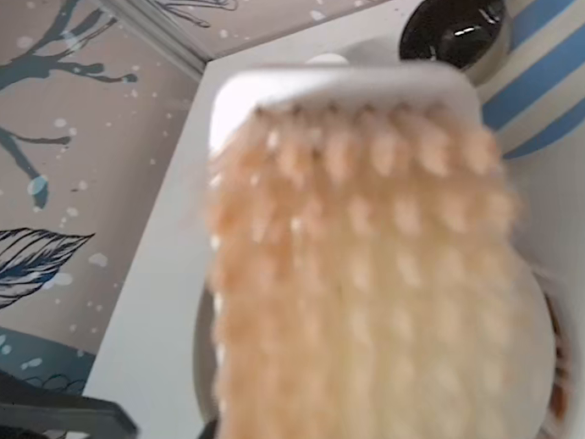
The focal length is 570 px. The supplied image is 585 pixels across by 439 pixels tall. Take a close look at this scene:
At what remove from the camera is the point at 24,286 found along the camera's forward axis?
81.2 cm

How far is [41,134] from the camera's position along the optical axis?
821 millimetres

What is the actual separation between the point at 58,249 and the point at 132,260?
0.101 meters

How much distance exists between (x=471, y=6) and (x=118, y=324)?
582 mm

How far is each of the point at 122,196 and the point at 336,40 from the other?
40.5 centimetres

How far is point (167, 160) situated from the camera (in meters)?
0.963

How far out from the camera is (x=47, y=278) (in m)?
0.833

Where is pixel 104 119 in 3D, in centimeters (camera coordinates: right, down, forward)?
(-28.2, -14.6, 88.5)

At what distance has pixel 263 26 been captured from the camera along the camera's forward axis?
875 millimetres

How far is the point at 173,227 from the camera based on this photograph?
0.812 m

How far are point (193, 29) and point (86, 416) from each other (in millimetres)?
813

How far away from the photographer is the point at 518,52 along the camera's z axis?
52.2 cm

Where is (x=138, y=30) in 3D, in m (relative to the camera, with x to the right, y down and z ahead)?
(-0.248, -0.289, 0.919)

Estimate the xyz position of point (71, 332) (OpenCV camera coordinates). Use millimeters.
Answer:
(-301, 138, 854)

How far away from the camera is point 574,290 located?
418 mm

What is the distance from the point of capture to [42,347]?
0.829 m
